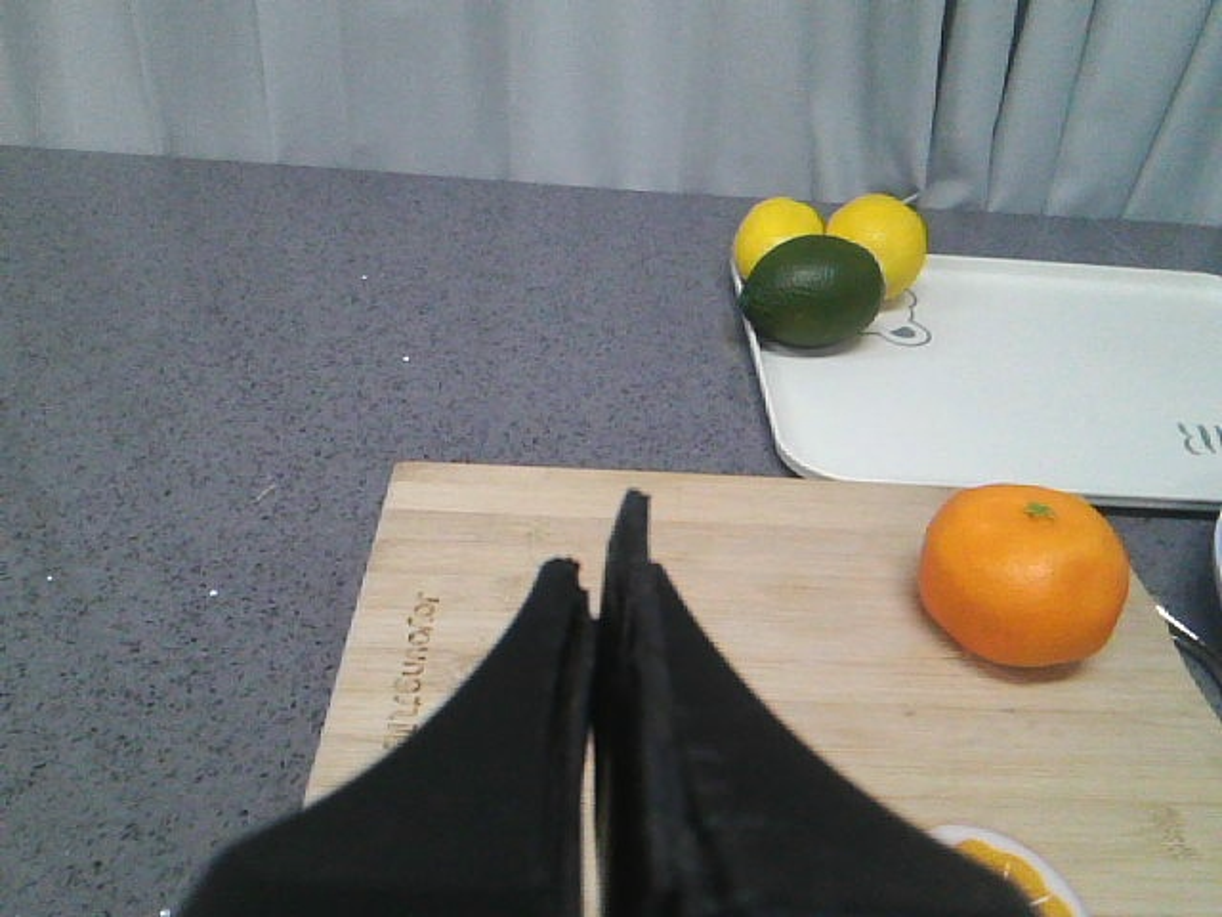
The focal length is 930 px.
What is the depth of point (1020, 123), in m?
0.746
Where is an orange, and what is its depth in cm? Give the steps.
Position in the image: (1024, 564)
Opposite edges: (1009, 663), (1038, 487)
Span in the image = √((1038 − 1009)² + (663 − 487)²) = 178 px
Actual span ≈ 6.8 cm
Depth = focal length × actual span / span in the image = 930 × 6.8 / 178 = 35.5 cm
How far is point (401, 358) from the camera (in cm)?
53.4
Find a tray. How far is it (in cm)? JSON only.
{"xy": [1072, 377], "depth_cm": 57.0}
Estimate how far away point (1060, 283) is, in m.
0.676
